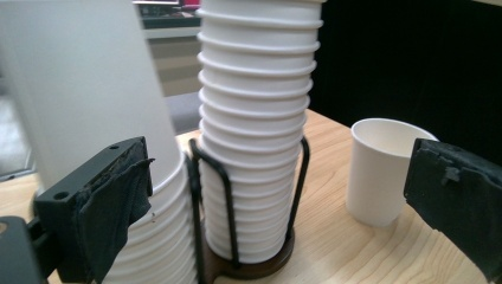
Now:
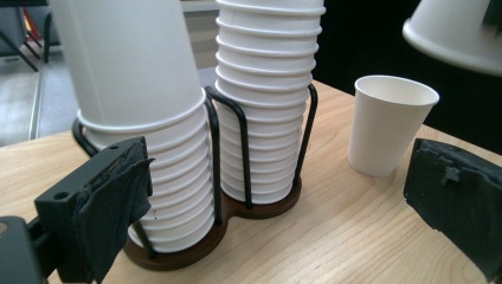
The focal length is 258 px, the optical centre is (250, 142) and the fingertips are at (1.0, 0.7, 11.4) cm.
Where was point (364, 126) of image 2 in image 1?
[361, 174]
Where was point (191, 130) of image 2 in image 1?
[169, 200]
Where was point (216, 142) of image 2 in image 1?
[195, 207]
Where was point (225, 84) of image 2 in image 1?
[210, 129]
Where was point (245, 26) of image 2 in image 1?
[232, 66]
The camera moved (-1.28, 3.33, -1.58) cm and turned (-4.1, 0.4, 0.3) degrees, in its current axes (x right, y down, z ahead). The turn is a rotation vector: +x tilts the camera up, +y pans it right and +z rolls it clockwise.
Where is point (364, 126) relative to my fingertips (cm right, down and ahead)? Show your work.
In image 1: (361, 174)
Lens distortion: small
Corrected for the turn = (361, 174) rotated by (4.1, -0.4, -0.3) degrees = (358, 155)
Disparity in y = 155 - 126 = 29 px
Pixels from centre = 155 - 142 = 13 px
Depth = (focal length · move down - pixels from centre · move ahead) / disparity = (258 · 3.33 - 13 · (-1.58)) / 29 = (859.14 - (-20.54)) / 29 = 879.68 / 29 = 30.3 cm
Right of the camera = (x - centre x) · depth / focal length = (364 - 250) · 30.3 / 258 = 13.4 cm
Down from the camera = (y - centre y) · depth / focal length = (126 - 142) · 30.3 / 258 = -1.9 cm
From the fingertips = (right, down, depth) - fingertips = (13.4, -1.9, 30.3) - (1.0, 0.7, 11.4) = (12.4, -2.6, 18.9) cm
Would the fingertips close on that exact spot? no
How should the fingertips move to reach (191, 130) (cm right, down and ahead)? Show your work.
In image 1: (169, 200)
Lens distortion: small
Corrected for the turn = (169, 200) rotated by (4.1, -0.4, -0.3) degrees = (168, 181)
Disparity in y = 181 - 130 = 51 px
Pixels from centre = 181 - 142 = 39 px
Depth = (focal length · move down - pixels from centre · move ahead) / disparity = (258 · 3.33 - 39 · (-1.58)) / 51 = (859.14 - (-61.62)) / 51 = 920.76 / 51 = 18.1 cm
Right of the camera = (x - centre x) · depth / focal length = (191 - 250) · 18.1 / 258 = -4.1 cm
Down from the camera = (y - centre y) · depth / focal length = (130 - 142) · 18.1 / 258 = -0.8 cm
From the fingertips = (right, down, depth) - fingertips = (-4.1, -0.8, 18.1) - (1.0, 0.7, 11.4) = (-5.1, -1.5, 6.7) cm
Would the fingertips close on that exact spot? no
